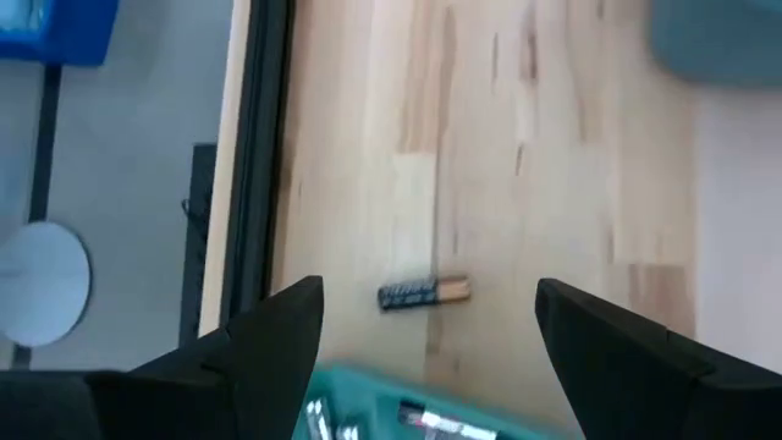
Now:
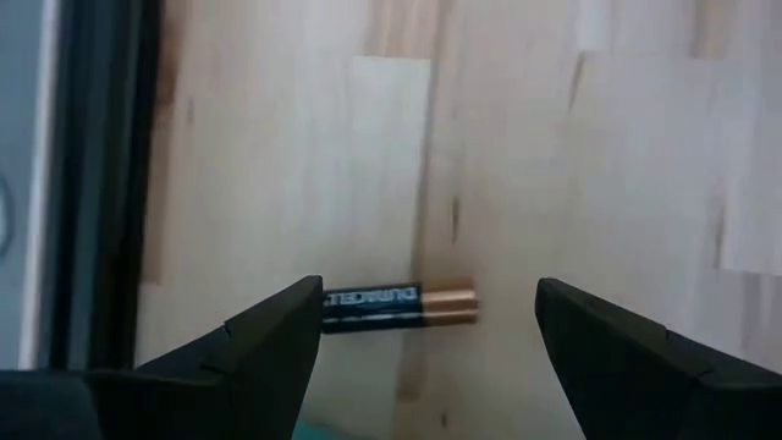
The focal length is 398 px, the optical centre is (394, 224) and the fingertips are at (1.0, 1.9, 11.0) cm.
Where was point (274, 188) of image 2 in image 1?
[348, 231]
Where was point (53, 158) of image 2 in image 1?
[232, 208]
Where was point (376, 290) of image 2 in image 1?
[411, 284]
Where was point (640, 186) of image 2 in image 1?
[561, 215]
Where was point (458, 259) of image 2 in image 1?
[458, 263]
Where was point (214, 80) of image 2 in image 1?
[313, 171]
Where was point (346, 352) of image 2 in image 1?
[394, 324]
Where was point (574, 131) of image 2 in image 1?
[520, 187]
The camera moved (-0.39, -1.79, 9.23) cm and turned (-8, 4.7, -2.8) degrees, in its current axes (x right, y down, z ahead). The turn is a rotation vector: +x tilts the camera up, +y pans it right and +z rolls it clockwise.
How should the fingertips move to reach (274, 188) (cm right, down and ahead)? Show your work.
Match in image 1: (348, 231)
Lens distortion: small
Corrected for the turn = (348, 231) rotated by (8, -4.7, 2.8) degrees = (315, 172)
Disparity in x = 315 - 274 = 41 px
Pixels from centre = 315 - 394 = -79 px
Depth = (focal length * move right - pixels from centre * move ahead) / disparity = (398 * (-0.39) - (-79) * 9.23) / 41 = (-155.22 - (-729.17)) / 41 = 573.95 / 41 = 14.0 cm
Right of the camera = (x - centre x) * depth / focal length = (274 - 394) * 14.0 / 398 = -4.2 cm
Down from the camera = (y - centre y) * depth / focal length = (188 - 224) * 14.0 / 398 = -1.3 cm
From the fingertips = (right, down, depth) - fingertips = (-4.2, -1.3, 14.0) - (1.0, 1.9, 11.0) = (-5.2, -3.2, 3.0) cm
Between the fingers? no
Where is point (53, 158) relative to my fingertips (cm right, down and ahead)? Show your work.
Match in image 1: (232, 208)
Lens distortion: small
Corrected for the turn = (232, 208) rotated by (8, -4.7, 2.8) degrees = (192, 141)
Disparity in x = 192 - 53 = 139 px
Pixels from centre = 192 - 394 = -202 px
Depth = (focal length * move right - pixels from centre * move ahead) / disparity = (398 * (-0.39) - (-202) * 9.23) / 139 = (-155.22 - (-1864.46)) / 139 = 1709.24 / 139 = 12.3 cm
Right of the camera ≈ -10.7 cm
Down from the camera ≈ -2.1 cm
From the fingertips = (right, down, depth) - fingertips = (-10.7, -2.1, 12.3) - (1.0, 1.9, 11.0) = (-11.7, -4.0, 1.3) cm
Between the fingers? no
